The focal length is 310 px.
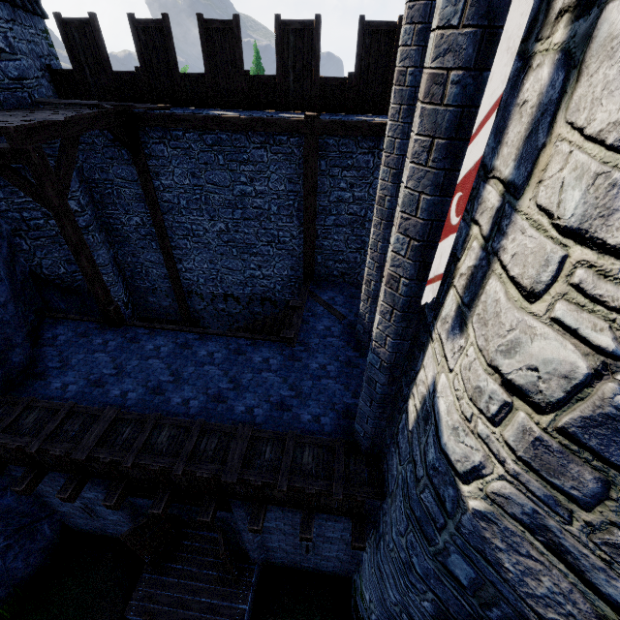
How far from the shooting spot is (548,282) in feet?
5.86

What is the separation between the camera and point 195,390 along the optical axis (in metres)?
7.32

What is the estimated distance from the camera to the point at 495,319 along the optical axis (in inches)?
89.9

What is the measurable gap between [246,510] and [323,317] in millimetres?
5293

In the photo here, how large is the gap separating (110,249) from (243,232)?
16.8 feet

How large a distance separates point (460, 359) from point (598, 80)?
206 cm

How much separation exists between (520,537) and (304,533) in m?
4.53

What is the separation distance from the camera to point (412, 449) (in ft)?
13.6

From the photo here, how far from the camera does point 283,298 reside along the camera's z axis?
11.9m

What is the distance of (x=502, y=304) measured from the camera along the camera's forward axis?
2.21 m

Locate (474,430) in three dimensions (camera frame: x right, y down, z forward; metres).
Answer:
(1.37, 1.01, 2.59)

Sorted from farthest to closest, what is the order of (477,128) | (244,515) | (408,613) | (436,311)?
(244,515), (408,613), (436,311), (477,128)

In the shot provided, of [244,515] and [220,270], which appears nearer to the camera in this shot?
[244,515]

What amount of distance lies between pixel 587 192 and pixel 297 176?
8.44 metres

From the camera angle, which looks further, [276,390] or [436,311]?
[276,390]

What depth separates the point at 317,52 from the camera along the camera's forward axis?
8031 millimetres

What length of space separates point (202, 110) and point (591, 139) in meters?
9.68

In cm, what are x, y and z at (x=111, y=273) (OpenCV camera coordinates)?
(-689, -126, 1079)

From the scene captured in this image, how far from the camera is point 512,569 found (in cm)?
264

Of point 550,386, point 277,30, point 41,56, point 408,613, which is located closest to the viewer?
point 550,386

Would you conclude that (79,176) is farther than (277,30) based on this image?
Yes

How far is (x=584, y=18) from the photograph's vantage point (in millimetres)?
1653

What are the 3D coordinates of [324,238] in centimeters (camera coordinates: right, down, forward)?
(46, -234, 1019)
